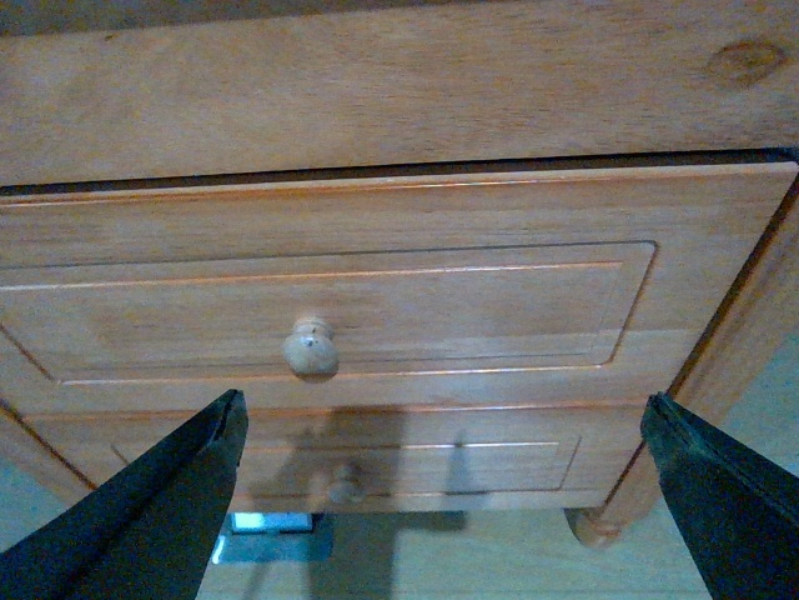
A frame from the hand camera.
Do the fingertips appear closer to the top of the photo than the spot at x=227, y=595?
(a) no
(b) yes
(b) yes
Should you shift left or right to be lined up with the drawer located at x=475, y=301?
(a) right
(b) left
(a) right
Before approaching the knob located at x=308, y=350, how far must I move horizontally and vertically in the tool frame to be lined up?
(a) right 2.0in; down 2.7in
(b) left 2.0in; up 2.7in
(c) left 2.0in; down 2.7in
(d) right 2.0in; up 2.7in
(c) left 2.0in; down 2.7in
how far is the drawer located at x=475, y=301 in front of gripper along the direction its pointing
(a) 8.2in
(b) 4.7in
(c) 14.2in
(b) 4.7in
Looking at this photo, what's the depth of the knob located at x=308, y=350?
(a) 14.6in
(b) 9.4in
(b) 9.4in
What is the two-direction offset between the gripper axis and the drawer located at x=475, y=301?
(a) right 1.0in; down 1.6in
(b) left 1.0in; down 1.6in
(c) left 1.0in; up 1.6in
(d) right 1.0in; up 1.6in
(a) right 1.0in; down 1.6in
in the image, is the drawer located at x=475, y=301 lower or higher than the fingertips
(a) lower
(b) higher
(b) higher
